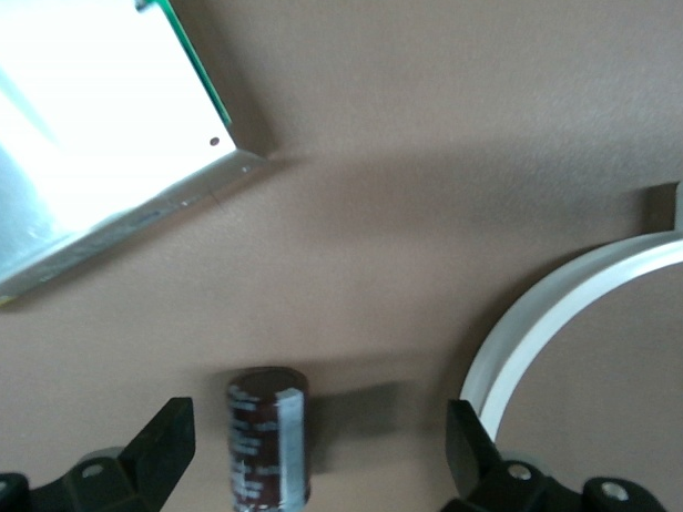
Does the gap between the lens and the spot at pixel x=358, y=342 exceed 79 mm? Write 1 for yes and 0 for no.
1
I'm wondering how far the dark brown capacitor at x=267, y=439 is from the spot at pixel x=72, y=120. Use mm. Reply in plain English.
About 114 mm apart.
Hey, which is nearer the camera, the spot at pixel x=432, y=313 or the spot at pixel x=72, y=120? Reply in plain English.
The spot at pixel x=72, y=120 is closest.
